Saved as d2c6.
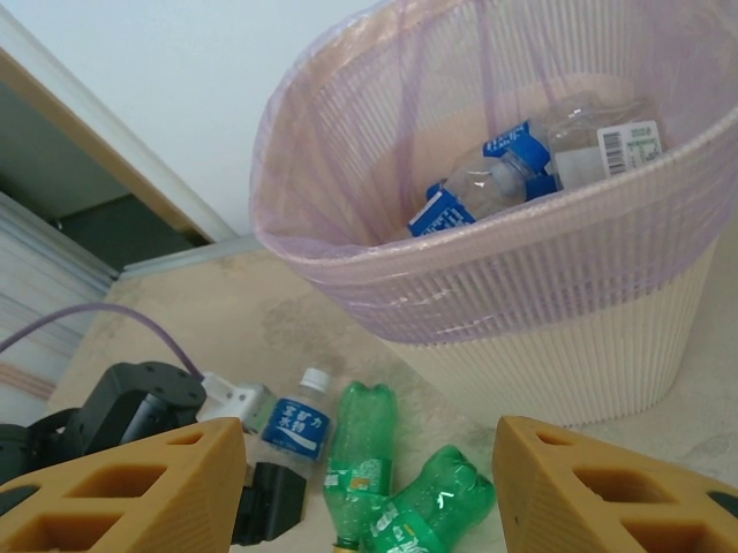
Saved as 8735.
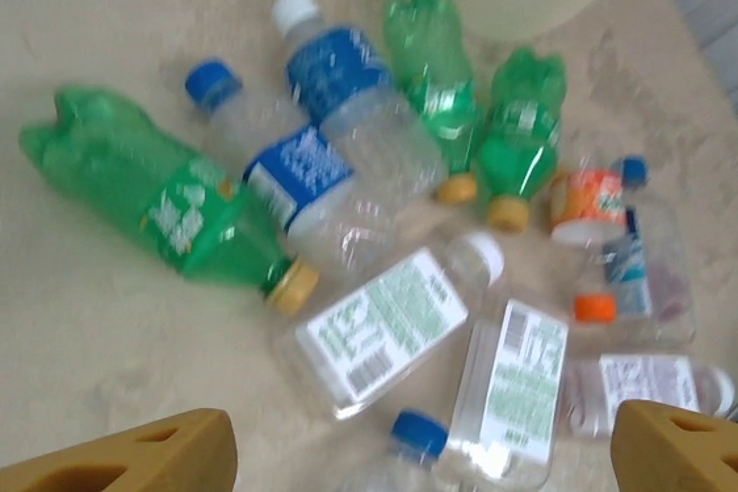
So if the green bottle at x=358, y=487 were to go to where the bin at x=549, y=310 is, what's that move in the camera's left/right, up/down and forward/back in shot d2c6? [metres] 0.097 right; 0.169 up; 0.175 back
